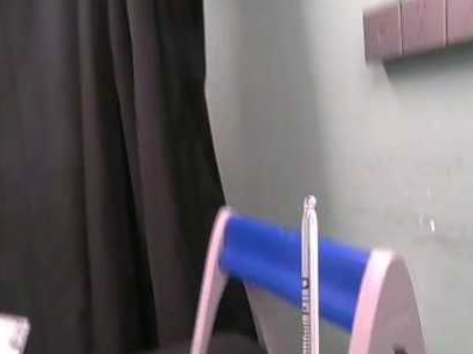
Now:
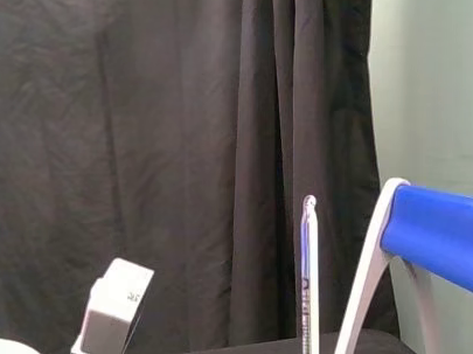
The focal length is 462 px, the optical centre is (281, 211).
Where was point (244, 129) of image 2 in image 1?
[91, 157]
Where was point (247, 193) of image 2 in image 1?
[99, 218]
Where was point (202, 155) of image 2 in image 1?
[48, 184]
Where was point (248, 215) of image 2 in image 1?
[102, 239]
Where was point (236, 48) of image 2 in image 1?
[76, 77]
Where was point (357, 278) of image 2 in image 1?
[203, 294]
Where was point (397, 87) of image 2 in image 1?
[234, 109]
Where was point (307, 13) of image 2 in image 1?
[144, 50]
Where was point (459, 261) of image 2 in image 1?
[273, 275]
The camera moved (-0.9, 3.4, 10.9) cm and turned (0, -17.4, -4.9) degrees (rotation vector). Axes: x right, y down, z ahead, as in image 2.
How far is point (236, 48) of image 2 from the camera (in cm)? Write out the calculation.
Match in image 1: (76, 77)
Lens distortion: small
With the camera's turn undone = (76, 77) rotated by (0, 17.4, 4.9) degrees = (239, 77)
Parallax in y = 77 - 48 = 29 px
Pixels from centre = 77 - 211 = -134 px
Depth = (focal length * move down - pixels from centre * move ahead) / parallax = (462 * 3.4 - (-134) * 10.9) / 29 = (1570.8 - (-1460.6)) / 29 = 3031.4 / 29 = 104.5 cm
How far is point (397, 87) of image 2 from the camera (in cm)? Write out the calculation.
Match in image 1: (234, 109)
Lens distortion: small
With the camera's turn undone = (234, 109) rotated by (0, 17.4, 4.9) degrees = (385, 110)
Parallax in y = 110 - 87 = 23 px
Pixels from centre = 110 - 211 = -101 px
Depth = (focal length * move down - pixels from centre * move ahead) / parallax = (462 * 3.4 - (-101) * 10.9) / 23 = (1570.8 - (-1100.9)) / 23 = 2671.7 / 23 = 116.2 cm
